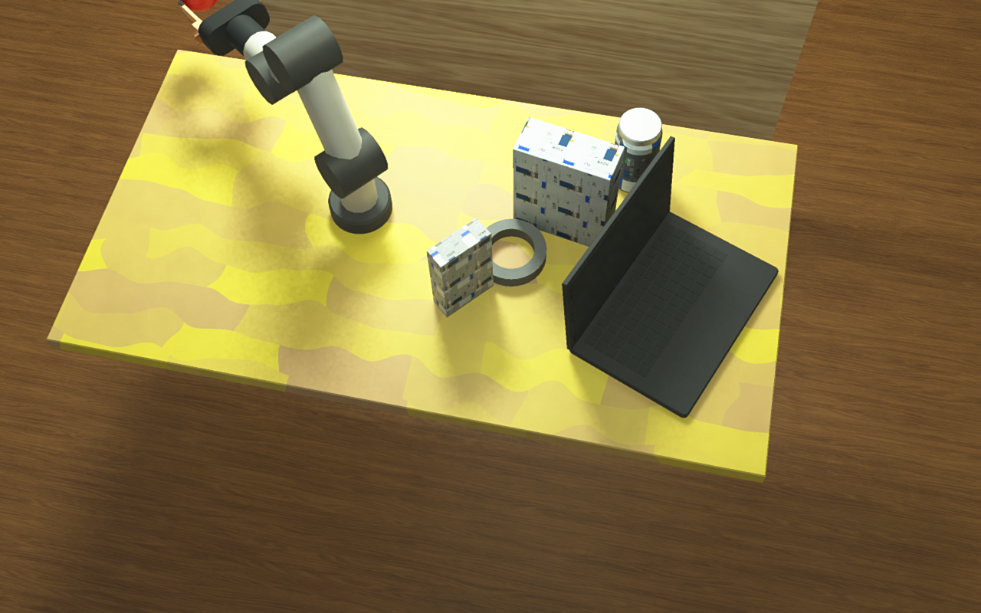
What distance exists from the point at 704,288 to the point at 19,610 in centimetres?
154.2

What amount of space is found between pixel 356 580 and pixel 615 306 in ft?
2.96

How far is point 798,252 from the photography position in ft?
8.49

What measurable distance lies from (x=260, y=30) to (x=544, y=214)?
54.5cm

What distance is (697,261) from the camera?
175.9 cm

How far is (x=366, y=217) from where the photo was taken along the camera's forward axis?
1787 mm

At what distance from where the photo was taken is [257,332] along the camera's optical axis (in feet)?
5.67

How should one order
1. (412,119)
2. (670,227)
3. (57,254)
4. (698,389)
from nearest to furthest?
(698,389)
(670,227)
(412,119)
(57,254)

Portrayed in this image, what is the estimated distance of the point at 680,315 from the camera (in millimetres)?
1713

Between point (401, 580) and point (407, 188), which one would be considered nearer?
point (407, 188)

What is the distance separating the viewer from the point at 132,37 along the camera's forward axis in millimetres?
2957

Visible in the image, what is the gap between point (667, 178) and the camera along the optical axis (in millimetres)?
1712

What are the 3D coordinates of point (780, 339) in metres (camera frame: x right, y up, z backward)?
(0.663, -0.074, -2.481)

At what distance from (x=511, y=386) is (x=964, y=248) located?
1.45 meters

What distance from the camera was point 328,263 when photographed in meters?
1.79

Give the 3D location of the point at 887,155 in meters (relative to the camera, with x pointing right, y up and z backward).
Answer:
(0.993, 0.379, -2.717)

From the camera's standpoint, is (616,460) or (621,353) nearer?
(621,353)
